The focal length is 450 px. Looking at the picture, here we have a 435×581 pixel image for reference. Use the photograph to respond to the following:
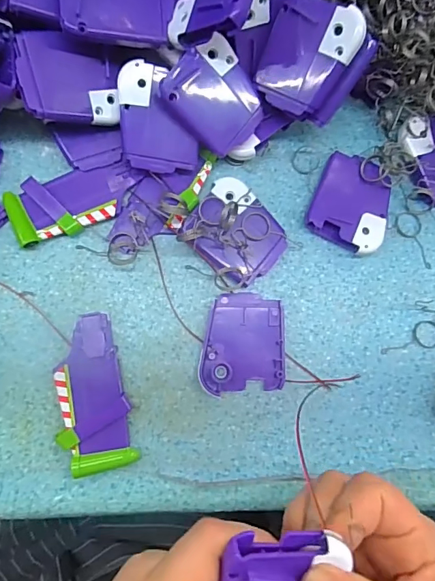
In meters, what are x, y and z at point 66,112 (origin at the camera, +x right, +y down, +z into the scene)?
(-0.087, -0.103, 0.255)

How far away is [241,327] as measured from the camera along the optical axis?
0.288m

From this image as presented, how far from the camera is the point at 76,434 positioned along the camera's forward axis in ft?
0.873

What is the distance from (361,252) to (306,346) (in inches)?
2.78

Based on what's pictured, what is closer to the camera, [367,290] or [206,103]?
[206,103]

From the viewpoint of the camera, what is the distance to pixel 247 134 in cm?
27.9

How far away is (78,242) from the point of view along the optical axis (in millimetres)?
286

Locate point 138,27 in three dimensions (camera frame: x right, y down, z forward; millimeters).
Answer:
(-44, -146, 242)

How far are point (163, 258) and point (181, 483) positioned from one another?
0.138 metres

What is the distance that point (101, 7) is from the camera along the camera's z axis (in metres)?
0.235

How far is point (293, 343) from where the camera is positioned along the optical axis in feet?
0.960

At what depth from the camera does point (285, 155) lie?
0.996ft

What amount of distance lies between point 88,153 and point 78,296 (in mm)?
91

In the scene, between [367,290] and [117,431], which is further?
[367,290]

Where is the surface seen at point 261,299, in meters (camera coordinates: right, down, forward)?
(0.029, 0.006, 0.291)

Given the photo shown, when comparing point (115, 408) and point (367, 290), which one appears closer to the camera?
point (115, 408)

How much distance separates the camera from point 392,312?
30.1 centimetres

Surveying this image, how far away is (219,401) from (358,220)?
0.482 feet

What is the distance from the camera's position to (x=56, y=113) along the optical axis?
25.2 centimetres

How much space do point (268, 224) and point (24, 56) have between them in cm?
16.9

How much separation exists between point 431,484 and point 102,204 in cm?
27.4
